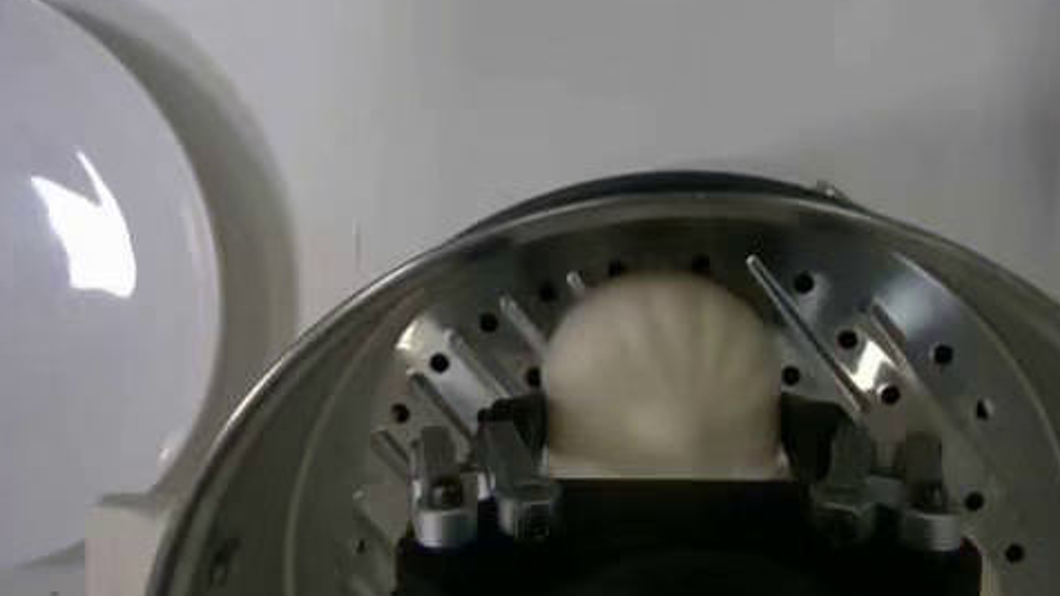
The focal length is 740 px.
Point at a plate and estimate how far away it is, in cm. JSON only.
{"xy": [63, 262], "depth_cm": 39.6}
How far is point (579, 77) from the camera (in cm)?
38.8
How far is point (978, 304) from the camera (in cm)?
23.4
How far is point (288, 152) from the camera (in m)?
0.393
